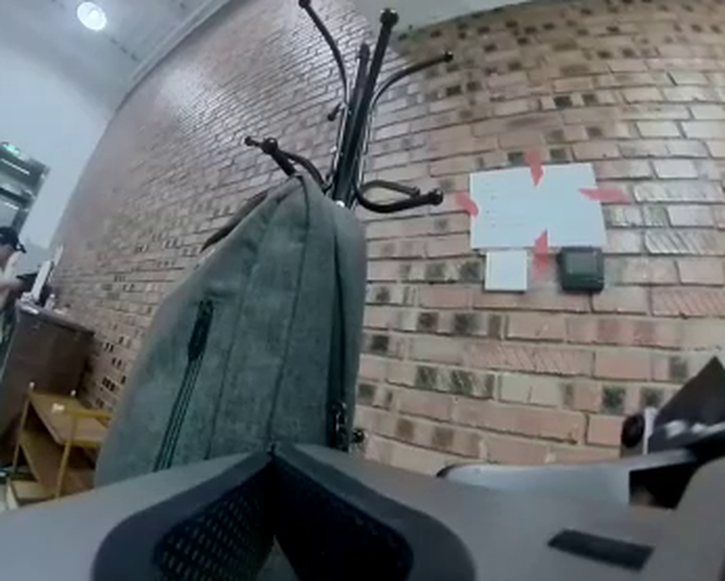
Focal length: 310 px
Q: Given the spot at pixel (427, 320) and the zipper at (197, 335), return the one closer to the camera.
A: The zipper at (197, 335).
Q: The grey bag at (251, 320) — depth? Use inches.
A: 6.9 in.
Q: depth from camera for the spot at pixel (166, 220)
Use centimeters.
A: 132.0 cm.
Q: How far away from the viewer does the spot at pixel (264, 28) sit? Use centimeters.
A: 162.9 cm.
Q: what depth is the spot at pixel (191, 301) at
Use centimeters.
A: 18.8 cm.
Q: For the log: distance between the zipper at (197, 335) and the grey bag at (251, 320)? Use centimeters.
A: 4.0 cm.
